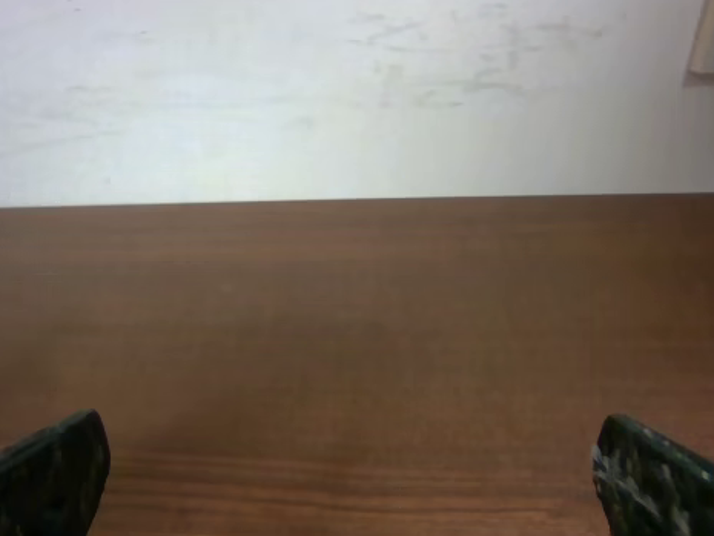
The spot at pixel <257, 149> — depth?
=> The spot at pixel <257, 149> sits about 605 mm away.
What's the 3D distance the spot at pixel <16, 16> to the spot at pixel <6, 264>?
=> It comes to 276 mm.
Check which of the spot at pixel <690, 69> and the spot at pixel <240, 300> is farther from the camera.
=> The spot at pixel <690, 69> is further away.
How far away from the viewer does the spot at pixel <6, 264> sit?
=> I'd say 521 mm.
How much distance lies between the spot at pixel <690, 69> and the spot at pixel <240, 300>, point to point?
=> Best guess: 538 mm.
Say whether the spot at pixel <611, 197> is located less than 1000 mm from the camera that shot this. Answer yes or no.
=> Yes
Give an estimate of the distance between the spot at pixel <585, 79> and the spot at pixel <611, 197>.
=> Approximately 150 mm.
